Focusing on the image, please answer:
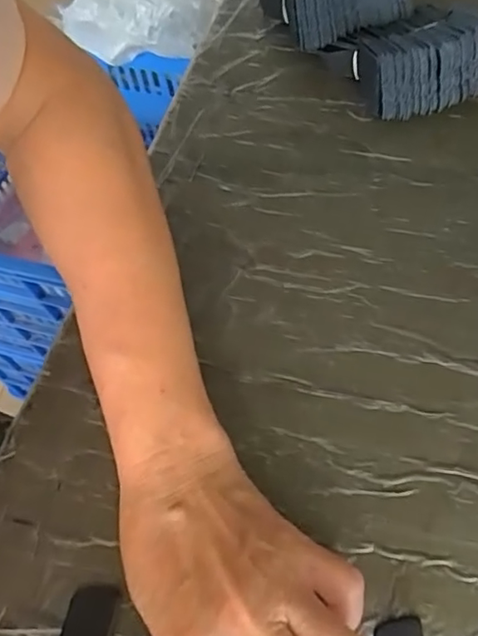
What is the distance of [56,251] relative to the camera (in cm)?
28.3

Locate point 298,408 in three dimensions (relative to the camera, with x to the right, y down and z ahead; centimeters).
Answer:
(3.4, 4.8, 31.2)

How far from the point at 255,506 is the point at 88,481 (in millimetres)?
97

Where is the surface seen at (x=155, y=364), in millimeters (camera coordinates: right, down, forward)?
(-37, 19, 265)

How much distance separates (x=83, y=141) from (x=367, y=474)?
22.4cm

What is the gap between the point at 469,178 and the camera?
1.229 ft

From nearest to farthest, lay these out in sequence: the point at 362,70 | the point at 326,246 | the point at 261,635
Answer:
the point at 261,635 < the point at 326,246 < the point at 362,70

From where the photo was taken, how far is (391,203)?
14.62 inches

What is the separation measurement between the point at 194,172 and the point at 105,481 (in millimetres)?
217

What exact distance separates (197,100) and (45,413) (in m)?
0.262

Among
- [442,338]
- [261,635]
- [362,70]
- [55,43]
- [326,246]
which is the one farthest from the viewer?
[362,70]

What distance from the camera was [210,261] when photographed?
0.363 meters

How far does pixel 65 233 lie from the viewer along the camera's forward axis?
27.8 centimetres

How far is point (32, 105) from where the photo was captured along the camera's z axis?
0.906 feet

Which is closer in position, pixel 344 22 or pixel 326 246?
pixel 326 246

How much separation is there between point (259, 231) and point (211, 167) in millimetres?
70

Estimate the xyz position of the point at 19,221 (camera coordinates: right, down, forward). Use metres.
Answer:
(-0.386, -0.181, 1.019)

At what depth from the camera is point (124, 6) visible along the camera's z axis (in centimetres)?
71.1

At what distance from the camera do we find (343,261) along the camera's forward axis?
353mm

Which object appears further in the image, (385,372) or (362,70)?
(362,70)

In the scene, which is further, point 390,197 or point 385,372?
point 390,197

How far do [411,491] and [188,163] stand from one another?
0.266 m

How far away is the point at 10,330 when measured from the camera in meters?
0.836
